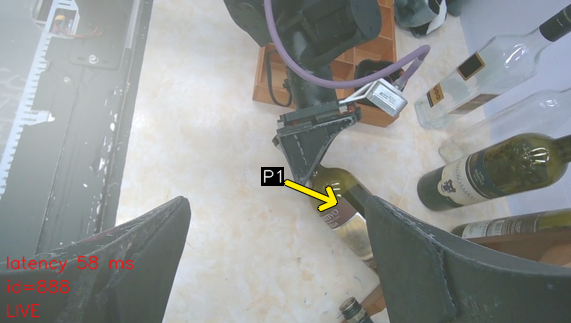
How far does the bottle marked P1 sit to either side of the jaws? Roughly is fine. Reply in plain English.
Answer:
I need to move sideways to line up with the bottle marked P1, and the move is 0.07 metres to the right.
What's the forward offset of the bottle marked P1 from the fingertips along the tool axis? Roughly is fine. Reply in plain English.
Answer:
Projected onto the approach axis, the distance from the fingertips to the bottle marked P1 comes to 0.13 metres.
